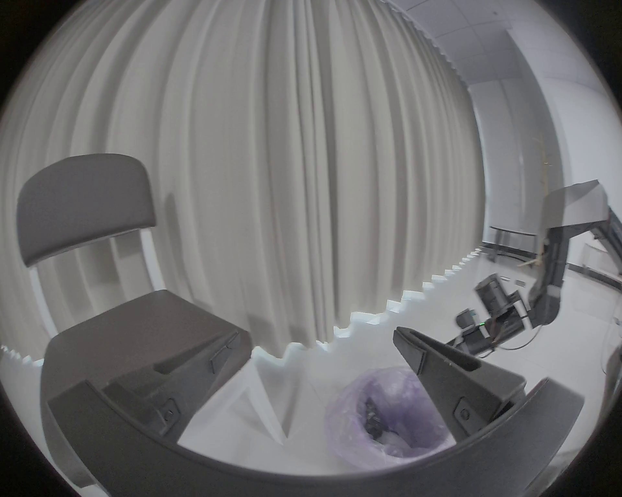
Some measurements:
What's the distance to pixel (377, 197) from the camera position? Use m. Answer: 0.736m.
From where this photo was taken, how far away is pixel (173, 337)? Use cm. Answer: 17.6cm.
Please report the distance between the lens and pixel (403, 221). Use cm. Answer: 83.1cm.
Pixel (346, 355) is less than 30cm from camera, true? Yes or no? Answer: No.
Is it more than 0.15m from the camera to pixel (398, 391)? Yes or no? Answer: Yes.
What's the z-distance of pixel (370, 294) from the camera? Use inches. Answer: 33.9in.
